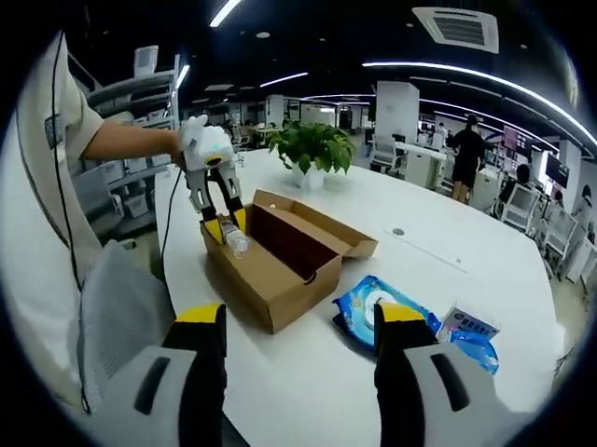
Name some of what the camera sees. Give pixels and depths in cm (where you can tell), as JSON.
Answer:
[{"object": "open box", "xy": [280, 256], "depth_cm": 45.2}, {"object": "worktop", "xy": [448, 251], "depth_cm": 44.5}, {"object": "small carton", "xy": [466, 322]}]

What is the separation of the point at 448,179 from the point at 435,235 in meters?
2.62

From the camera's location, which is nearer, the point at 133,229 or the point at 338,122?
the point at 133,229

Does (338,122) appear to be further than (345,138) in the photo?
Yes

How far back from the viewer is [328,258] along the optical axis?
343 mm

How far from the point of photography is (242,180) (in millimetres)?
980

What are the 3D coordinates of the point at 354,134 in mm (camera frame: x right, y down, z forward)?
(1652, -2545, 5287)

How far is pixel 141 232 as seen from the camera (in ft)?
6.35

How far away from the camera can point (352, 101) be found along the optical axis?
5.26 metres

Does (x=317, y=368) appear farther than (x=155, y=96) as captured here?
No

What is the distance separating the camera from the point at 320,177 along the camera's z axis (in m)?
0.85

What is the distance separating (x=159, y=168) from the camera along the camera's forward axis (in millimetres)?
1774

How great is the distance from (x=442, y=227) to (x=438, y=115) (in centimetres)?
644.6

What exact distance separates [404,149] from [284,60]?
11.984ft

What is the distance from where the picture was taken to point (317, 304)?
0.33m

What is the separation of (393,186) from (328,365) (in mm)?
894

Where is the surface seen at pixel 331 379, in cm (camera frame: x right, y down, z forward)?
(4.6, 22.5, 20.6)

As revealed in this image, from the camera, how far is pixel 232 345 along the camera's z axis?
0.25m
